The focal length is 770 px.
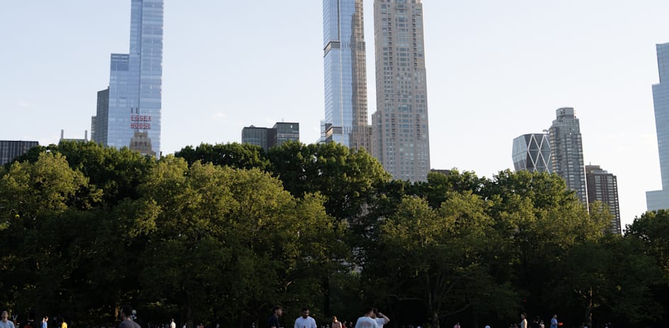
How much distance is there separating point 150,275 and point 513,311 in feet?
87.3

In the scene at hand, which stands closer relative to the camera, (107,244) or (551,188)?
(107,244)

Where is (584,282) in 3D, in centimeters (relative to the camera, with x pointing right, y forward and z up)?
(1885, 5903, -896)

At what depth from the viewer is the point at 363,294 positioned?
60.6 m

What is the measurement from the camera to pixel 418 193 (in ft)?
238

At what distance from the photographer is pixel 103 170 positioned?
65.5 m

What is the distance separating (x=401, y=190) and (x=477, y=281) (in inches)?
646

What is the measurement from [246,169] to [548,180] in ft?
98.9

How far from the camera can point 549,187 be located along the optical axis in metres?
74.8

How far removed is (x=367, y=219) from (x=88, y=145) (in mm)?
25877

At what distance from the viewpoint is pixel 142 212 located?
5198cm

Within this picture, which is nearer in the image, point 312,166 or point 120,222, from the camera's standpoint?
point 120,222

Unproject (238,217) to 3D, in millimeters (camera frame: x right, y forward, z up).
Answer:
(-7016, 55864, -3898)

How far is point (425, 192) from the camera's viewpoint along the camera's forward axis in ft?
235

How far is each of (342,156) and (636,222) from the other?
27.9 meters

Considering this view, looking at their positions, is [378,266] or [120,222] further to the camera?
[378,266]

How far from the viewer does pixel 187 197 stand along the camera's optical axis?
54075 mm

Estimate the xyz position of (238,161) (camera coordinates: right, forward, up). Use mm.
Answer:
(-8774, 69895, 181)

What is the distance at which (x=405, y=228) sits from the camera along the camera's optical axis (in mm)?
58967

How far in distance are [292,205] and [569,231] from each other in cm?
2282

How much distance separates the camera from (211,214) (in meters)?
54.7
